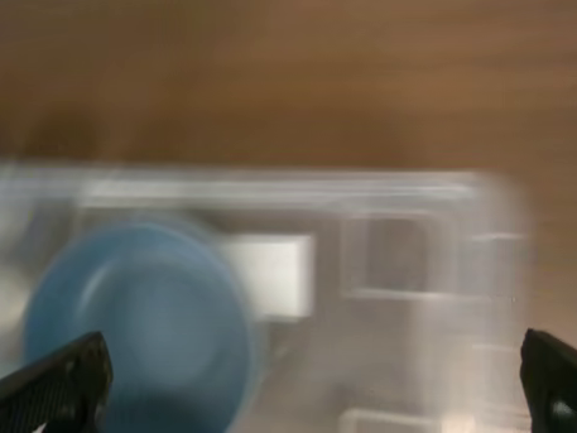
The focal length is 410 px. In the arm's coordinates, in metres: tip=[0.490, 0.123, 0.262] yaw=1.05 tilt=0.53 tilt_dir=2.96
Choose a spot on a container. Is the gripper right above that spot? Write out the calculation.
Container: at (376, 255)
Spot straight below the gripper: (368, 264)
Gap right in the picture ≈ 0.007 m
Gap up in the picture ≈ 0.008 m
Picture right, in the arm's axes = (cos(yaw), sin(yaw)) = (cos(1.05), sin(1.05)) = (0.498, 0.867)
Picture up, in the arm's axes = (-sin(yaw), cos(yaw)) = (-0.867, 0.498)
Move = gap right × picture right + gap up × picture up = 0.007 × (0.498, 0.867) + 0.008 × (-0.867, 0.498) = (-0.003, 0.010) m
New position = tip + move = (0.490, 0.123) + (-0.003, 0.010) = (0.487, 0.133) m
Distance to move = √((-0.003)² + 0.010²) = 0.010 m
Lined up (within 0.02 m)? 0.010 < 0.02, so yes
